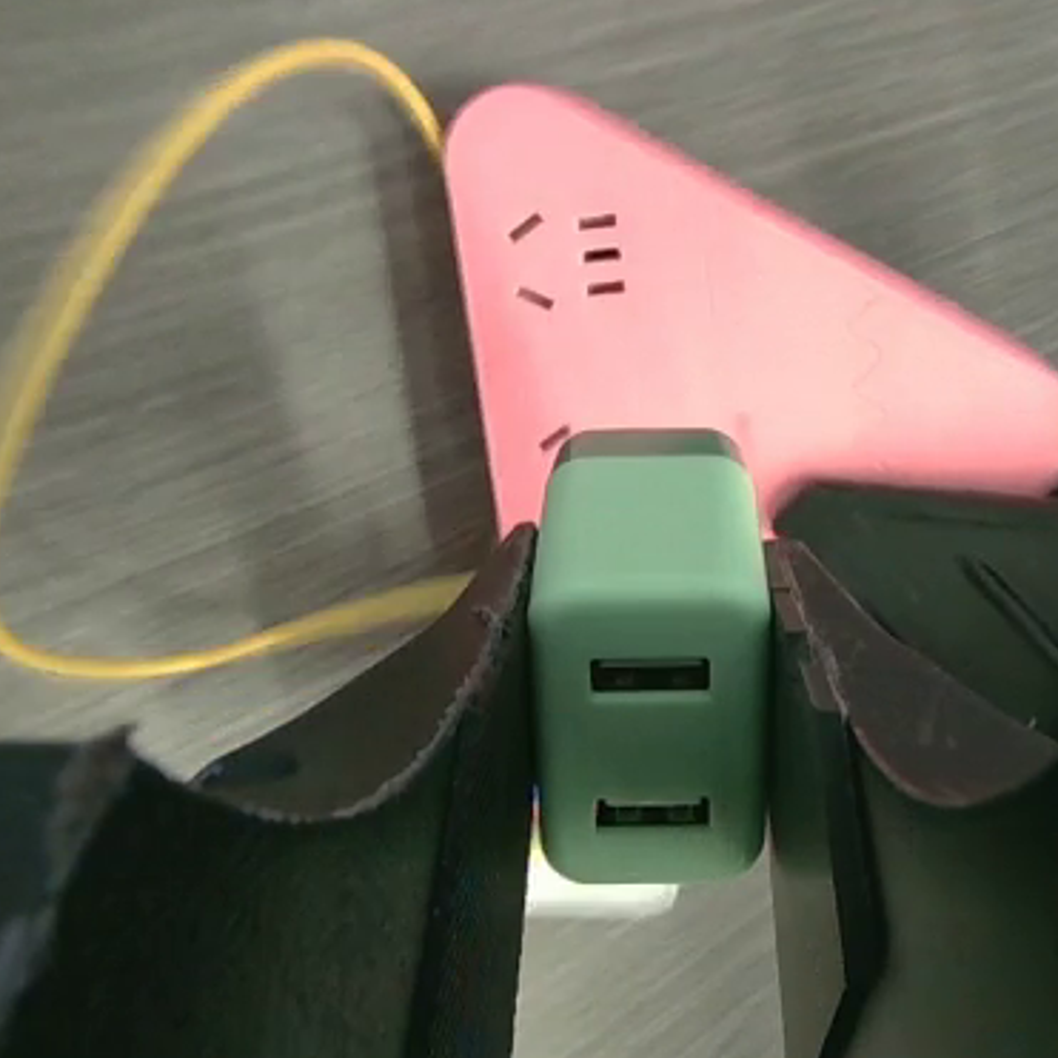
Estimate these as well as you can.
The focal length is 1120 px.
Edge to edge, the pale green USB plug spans 0.025 meters.
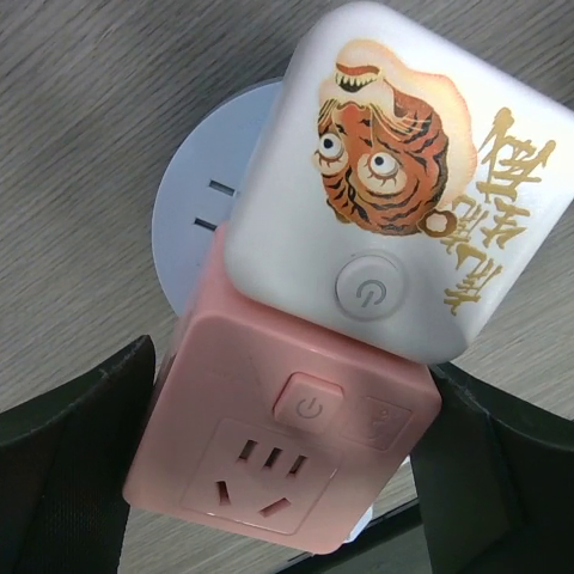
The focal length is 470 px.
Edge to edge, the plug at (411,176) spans 0.056 meters.
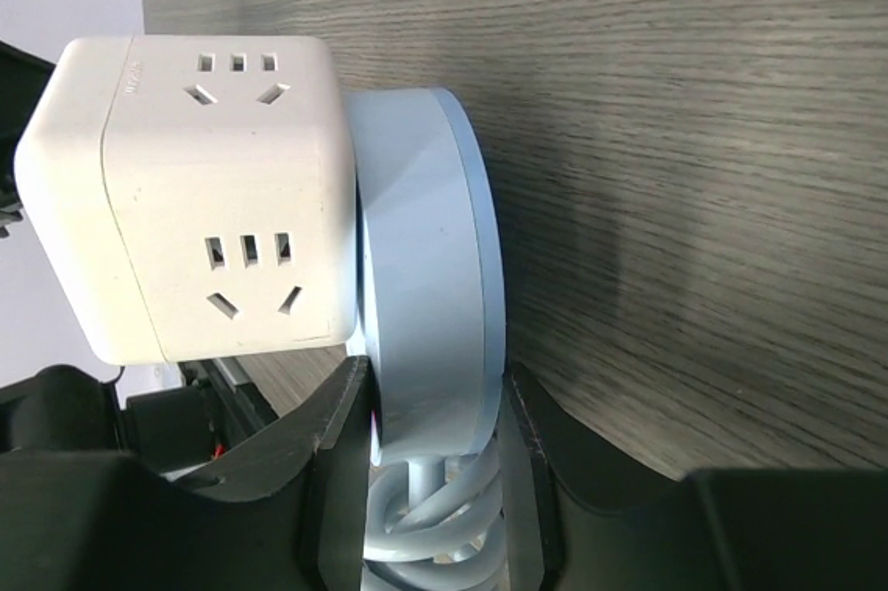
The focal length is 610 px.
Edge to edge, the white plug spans 0.058 meters.
